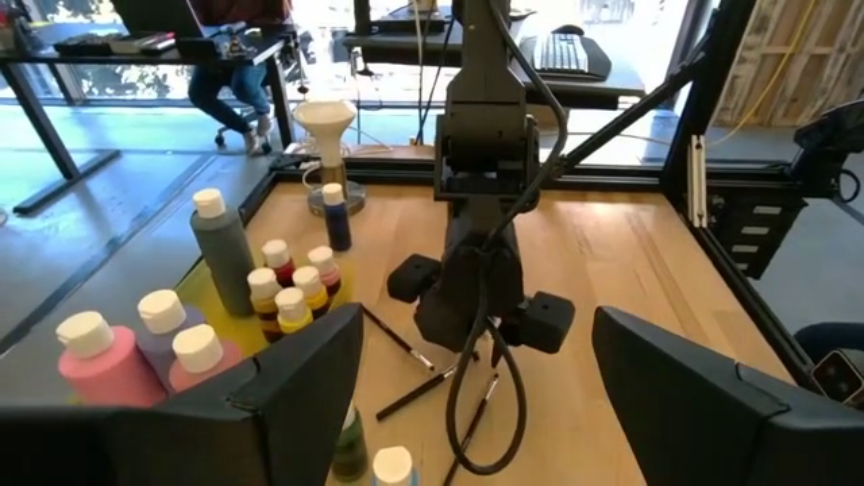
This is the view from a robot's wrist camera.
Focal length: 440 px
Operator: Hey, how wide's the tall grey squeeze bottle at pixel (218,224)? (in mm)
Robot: 48 millimetres
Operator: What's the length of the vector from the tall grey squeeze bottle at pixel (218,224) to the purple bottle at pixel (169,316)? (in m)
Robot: 0.156 metres
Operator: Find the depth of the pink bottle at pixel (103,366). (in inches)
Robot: 12.3 inches
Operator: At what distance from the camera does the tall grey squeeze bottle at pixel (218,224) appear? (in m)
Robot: 0.461 metres
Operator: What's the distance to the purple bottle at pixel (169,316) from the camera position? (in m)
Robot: 0.328 metres
